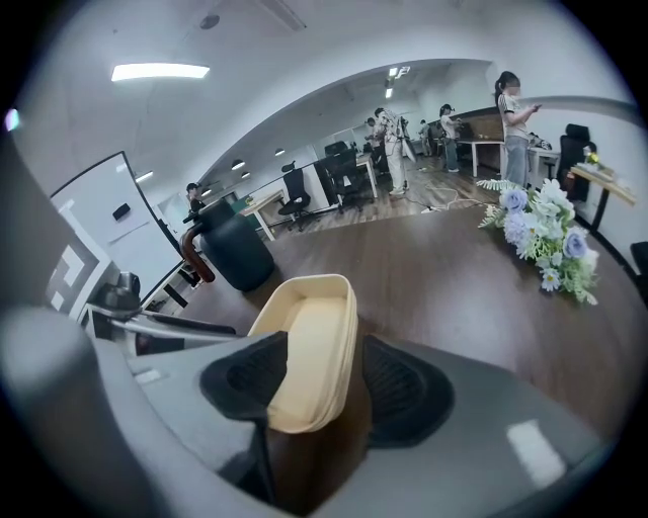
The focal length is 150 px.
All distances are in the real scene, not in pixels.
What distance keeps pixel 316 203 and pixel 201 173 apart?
10.645ft

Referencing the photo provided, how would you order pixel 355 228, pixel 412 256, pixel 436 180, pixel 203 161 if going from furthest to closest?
1. pixel 203 161
2. pixel 436 180
3. pixel 355 228
4. pixel 412 256

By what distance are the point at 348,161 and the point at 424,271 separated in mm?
2295

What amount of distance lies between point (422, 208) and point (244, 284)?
2218 mm

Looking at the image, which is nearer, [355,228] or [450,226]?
[450,226]

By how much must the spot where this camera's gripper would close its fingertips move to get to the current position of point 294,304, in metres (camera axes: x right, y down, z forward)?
(-0.035, 0.006, 0.087)

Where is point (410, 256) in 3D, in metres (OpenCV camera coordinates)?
(0.152, -0.005, 0.253)

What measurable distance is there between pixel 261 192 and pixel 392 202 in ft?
8.49

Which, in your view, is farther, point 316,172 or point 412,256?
point 316,172

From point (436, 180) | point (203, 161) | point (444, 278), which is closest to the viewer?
point (444, 278)

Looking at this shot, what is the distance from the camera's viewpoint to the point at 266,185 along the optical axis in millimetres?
2876

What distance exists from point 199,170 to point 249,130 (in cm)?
198.3

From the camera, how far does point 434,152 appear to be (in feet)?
13.40

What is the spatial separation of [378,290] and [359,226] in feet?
0.75

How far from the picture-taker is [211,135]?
229.0 centimetres

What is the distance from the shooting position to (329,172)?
2.17 meters

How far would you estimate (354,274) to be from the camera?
0.890 feet

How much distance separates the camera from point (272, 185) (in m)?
2.85

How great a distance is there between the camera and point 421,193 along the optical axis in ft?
7.18

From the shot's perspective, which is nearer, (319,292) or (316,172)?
(319,292)

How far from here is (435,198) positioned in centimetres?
189.0

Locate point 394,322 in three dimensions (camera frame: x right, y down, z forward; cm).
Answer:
(8.7, 8.0, 17.6)

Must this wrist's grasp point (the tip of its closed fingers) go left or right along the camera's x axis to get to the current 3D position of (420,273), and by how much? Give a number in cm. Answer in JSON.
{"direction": "right", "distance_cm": 15.6}

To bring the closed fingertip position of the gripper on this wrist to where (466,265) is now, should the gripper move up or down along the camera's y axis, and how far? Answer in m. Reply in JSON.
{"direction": "up", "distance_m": 0.044}

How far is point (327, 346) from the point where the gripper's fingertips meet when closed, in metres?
0.09

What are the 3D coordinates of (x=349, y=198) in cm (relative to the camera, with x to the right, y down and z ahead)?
(48.1, -121.7, 291.1)

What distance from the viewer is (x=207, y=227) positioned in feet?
0.86
